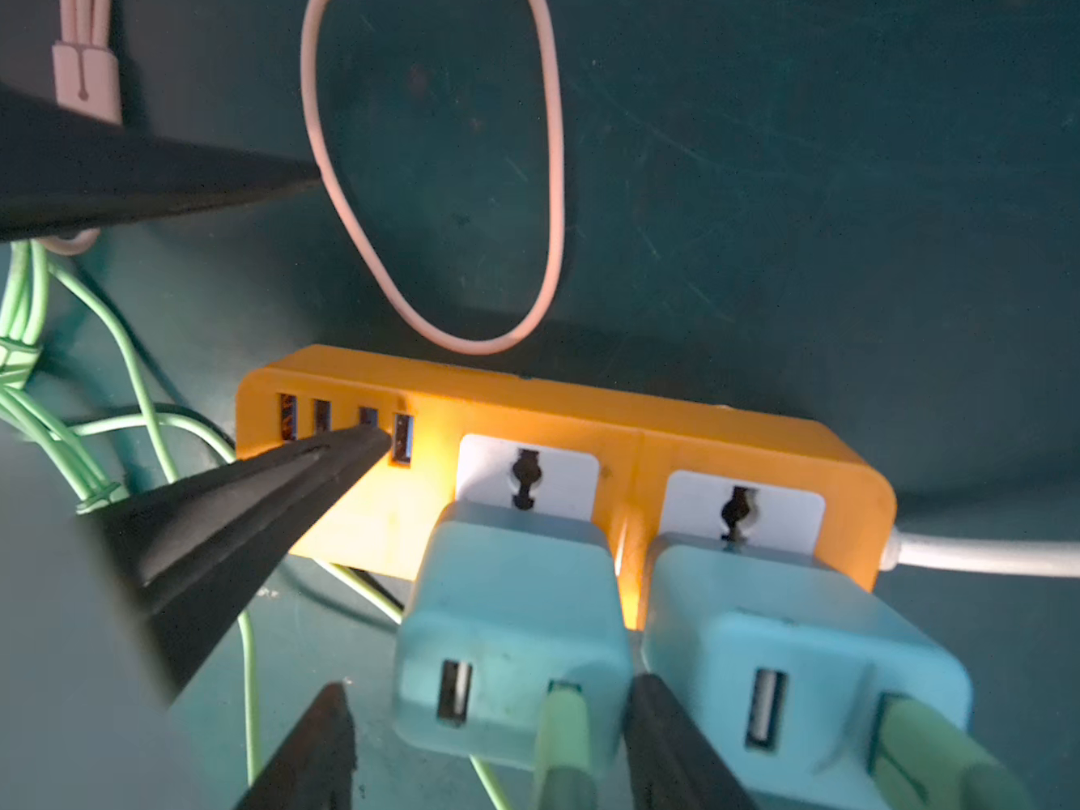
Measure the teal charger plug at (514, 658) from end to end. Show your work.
Real size: about 4.8 cm
Edge pixels: (497, 762), (539, 514)
Size in the image = sqrt((539 - 497)^2 + (762 - 514)^2) = 252 px
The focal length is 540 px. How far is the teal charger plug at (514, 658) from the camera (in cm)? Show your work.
Distance = focal length * real size / size in the image = 540 * 4.8 / 252 = 10.3 cm
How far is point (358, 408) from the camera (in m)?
0.134
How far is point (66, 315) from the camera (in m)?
0.184
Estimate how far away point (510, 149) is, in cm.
14.7
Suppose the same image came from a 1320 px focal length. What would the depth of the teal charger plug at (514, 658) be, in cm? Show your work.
Distance = focal length * real size / size in the image = 1320 * 4.8 / 252 = 25.1 cm
